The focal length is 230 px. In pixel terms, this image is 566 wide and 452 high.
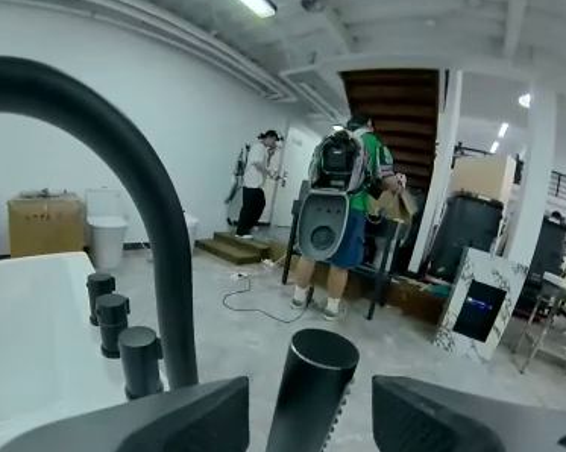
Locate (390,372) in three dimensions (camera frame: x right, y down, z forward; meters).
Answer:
(0.621, 0.840, 1.056)

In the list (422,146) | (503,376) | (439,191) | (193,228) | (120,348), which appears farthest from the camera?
(422,146)

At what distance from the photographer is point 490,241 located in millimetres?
1736

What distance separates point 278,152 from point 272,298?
3.15m

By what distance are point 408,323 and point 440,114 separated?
2847 millimetres

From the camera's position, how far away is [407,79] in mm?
2514

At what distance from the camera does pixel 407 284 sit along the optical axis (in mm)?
1994

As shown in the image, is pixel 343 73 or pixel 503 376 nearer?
pixel 503 376

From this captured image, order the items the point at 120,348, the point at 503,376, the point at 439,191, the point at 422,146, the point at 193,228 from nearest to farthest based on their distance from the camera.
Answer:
the point at 120,348 < the point at 503,376 < the point at 439,191 < the point at 193,228 < the point at 422,146

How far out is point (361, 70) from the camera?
2713 mm

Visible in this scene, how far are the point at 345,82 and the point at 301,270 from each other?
275.0cm

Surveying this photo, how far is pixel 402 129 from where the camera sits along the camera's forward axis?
10.021 ft

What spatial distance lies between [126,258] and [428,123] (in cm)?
417.2

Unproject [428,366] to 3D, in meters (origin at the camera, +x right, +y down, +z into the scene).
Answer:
(0.944, 0.890, 1.119)

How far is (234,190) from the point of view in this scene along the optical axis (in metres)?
3.69

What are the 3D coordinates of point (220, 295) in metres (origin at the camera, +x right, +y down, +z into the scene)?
(-0.521, 0.555, 1.802)

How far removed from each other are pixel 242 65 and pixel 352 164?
2.47 m

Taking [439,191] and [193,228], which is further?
[193,228]

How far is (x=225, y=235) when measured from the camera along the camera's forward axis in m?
3.40

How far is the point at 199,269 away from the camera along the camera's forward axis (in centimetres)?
233.6

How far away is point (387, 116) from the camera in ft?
10.16

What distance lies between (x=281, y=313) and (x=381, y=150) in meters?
1.38

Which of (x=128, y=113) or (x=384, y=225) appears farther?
(x=128, y=113)
